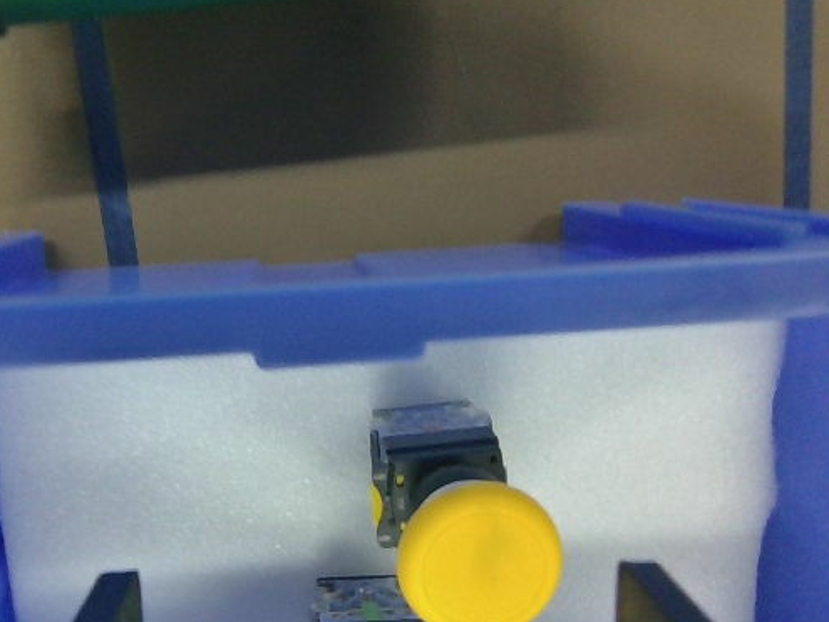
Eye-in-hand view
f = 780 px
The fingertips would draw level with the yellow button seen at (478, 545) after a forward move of 2.6 cm.
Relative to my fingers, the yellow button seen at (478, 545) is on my right.
